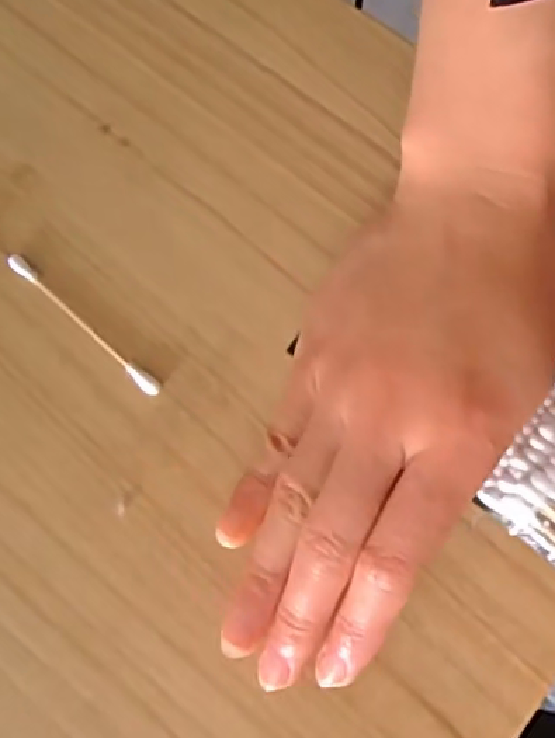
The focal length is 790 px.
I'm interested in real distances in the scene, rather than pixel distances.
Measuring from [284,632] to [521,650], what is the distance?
0.251 feet

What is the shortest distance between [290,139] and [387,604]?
6.54 inches

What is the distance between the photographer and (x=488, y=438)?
22.2 centimetres

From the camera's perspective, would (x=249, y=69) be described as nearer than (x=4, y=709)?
No

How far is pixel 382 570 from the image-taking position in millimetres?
225

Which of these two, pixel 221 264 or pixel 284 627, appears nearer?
pixel 284 627

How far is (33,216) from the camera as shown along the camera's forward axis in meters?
0.287

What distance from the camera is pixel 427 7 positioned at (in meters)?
0.240

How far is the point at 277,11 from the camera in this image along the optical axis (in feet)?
0.986

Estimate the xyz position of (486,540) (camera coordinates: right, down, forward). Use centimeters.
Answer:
(6.8, 5.5, 26.2)

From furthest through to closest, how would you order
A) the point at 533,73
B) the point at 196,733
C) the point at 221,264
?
the point at 221,264
the point at 196,733
the point at 533,73

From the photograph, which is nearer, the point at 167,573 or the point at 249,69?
the point at 167,573

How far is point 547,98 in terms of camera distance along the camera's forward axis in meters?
0.230

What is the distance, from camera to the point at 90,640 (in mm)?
259

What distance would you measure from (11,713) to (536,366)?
19.2 cm

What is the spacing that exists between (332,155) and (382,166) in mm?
19

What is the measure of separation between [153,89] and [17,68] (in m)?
0.055

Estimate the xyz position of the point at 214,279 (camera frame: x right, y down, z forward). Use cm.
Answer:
(-2.2, -3.2, 27.9)

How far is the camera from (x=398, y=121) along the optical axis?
0.290m

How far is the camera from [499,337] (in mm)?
228

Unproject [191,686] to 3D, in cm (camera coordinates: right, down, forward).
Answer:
(-2.7, 9.9, 25.5)

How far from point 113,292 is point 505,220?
5.32 inches

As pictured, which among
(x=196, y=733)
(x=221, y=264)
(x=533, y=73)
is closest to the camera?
(x=533, y=73)
